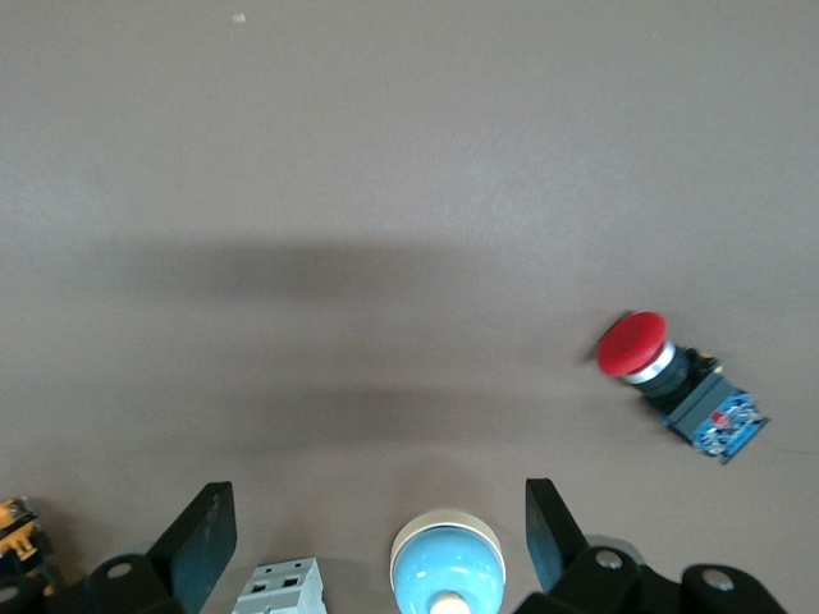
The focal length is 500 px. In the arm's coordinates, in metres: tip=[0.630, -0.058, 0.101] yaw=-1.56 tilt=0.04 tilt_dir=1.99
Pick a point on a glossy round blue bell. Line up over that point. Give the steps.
Glossy round blue bell: at (448, 569)
Where the gripper would land: (396, 394)
Gap right in the image ≈ 0.026 m
Gap up in the image ≈ -0.081 m
Image right, in the arm's axes = (cos(yaw), sin(yaw)) = (cos(-1.56), sin(-1.56)) = (0.011, -1.000)
Image up, in the arm's axes = (-sin(yaw), cos(yaw)) = (1.000, 0.011)
Move = gap right × image right + gap up × image up = 0.026 × (0.011, -1.000) + (-0.081) × (1.000, 0.011) = (-0.081, -0.027) m
Goal = tip + move = (0.630, -0.058) + (-0.081, -0.027) = (0.549, -0.085) m
Length of the move = √((-0.081)² + (-0.027)²) = 0.085 m
Lined up to begin with (within 0.02 m)? 0.085 ≥ 0.02, so no
